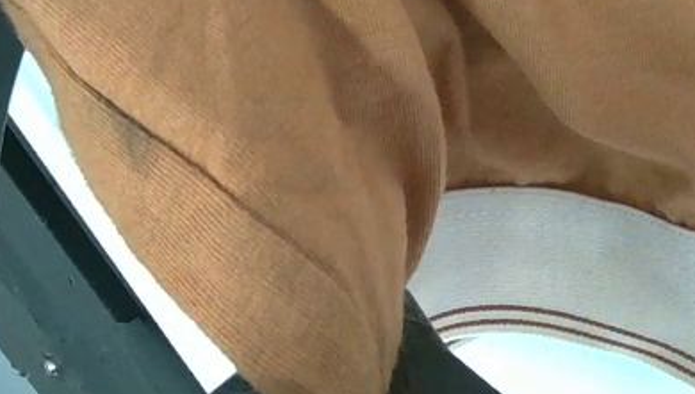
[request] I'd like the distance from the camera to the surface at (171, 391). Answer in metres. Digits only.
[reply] 0.332
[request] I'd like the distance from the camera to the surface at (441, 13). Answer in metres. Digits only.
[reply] 0.133
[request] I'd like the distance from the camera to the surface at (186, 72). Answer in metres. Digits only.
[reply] 0.091
